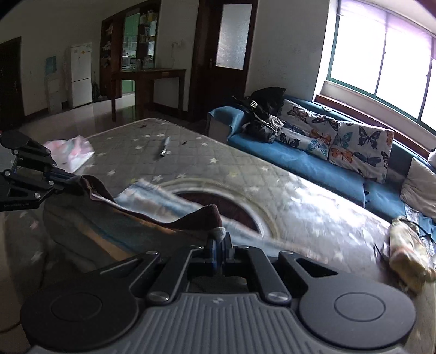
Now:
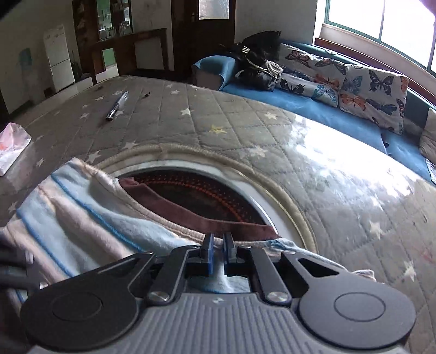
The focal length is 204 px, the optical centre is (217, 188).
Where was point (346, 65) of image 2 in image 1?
[339, 122]
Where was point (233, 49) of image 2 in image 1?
[243, 102]
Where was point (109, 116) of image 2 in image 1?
[162, 154]
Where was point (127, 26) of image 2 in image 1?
[150, 61]
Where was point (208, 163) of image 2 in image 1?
[227, 192]
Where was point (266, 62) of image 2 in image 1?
[270, 117]
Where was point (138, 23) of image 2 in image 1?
[160, 60]
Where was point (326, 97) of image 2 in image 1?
[318, 151]
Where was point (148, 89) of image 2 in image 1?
[184, 138]
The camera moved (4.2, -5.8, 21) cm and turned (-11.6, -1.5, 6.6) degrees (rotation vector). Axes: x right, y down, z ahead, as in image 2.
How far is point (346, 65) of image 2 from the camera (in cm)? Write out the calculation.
Same point in image 1: (339, 122)
Lens distortion: too large to triangulate
Estimated depth ~ 109.1 cm
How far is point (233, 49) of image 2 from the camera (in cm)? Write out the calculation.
Same point in image 1: (243, 102)
Lens distortion: too large to triangulate
Estimated depth ~ 122.8 cm
